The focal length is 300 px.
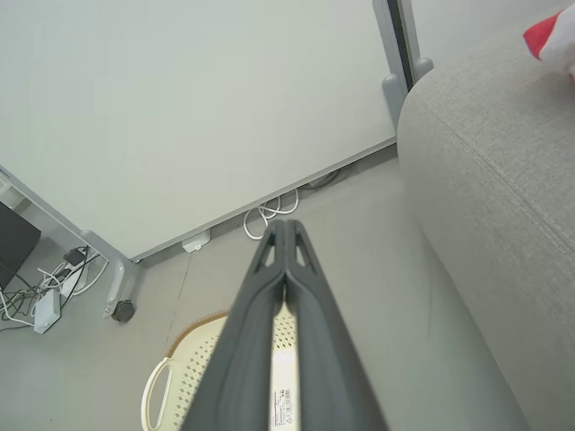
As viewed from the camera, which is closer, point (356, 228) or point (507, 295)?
point (507, 295)

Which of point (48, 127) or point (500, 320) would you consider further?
point (48, 127)

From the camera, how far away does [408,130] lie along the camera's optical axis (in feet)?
1.321

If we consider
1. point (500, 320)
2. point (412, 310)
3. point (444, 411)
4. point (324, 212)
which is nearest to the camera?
point (500, 320)

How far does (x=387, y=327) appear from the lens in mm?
536

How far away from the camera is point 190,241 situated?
0.962m

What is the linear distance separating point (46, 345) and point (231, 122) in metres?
1.022

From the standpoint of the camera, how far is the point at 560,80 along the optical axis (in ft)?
0.801

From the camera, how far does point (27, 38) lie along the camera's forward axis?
1.818ft

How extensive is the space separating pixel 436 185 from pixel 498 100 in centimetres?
10.2

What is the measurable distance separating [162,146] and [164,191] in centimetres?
14.2

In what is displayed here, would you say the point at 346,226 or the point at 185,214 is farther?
the point at 185,214

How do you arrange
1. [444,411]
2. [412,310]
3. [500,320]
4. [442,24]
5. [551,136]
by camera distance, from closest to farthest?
1. [551,136]
2. [500,320]
3. [444,411]
4. [412,310]
5. [442,24]

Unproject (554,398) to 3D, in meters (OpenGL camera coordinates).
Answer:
(0.191, -0.132, -0.199)

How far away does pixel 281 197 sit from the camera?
95.9 cm

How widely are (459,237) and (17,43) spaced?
85.6 cm

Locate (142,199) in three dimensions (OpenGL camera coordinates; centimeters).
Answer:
(-41.2, 4.7, -82.7)

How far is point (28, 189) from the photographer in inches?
30.29

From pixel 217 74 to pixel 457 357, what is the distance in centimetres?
70.5

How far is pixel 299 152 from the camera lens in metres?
0.780

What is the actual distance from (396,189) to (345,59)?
1.109 ft

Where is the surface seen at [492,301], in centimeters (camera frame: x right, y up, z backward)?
(18.9, -8.0, -26.6)

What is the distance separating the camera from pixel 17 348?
106.4 centimetres
